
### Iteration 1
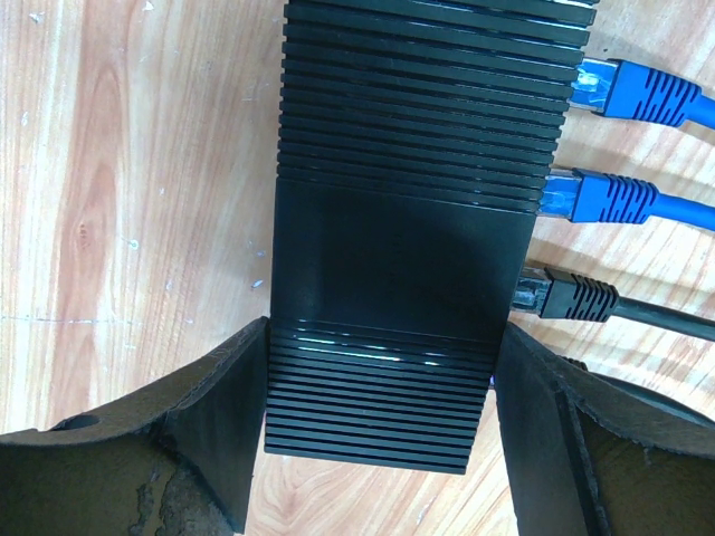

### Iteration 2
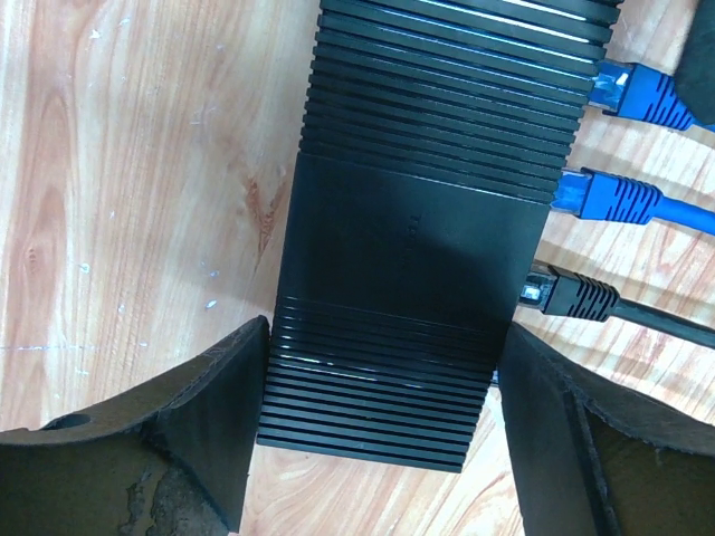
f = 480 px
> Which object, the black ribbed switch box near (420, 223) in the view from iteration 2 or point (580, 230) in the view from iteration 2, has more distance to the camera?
Point (580, 230) in the view from iteration 2.
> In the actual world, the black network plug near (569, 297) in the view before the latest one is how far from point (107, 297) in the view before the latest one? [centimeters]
About 14.8 cm, straight-line.
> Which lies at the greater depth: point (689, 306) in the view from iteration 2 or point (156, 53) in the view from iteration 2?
That would be point (689, 306) in the view from iteration 2.
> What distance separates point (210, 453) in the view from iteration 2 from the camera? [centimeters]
Point (210, 453) in the view from iteration 2 sits about 9.7 cm away.
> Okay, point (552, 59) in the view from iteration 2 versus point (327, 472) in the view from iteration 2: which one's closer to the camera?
Point (552, 59) in the view from iteration 2, it seems.
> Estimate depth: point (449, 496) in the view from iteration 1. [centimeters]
I'd estimate 19.6 cm.
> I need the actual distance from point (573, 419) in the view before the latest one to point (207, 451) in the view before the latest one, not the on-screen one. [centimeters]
About 6.6 cm apart.
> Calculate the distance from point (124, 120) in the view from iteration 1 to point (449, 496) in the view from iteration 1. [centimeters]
~18.0 cm
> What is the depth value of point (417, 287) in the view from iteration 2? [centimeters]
Its depth is about 12.8 cm.
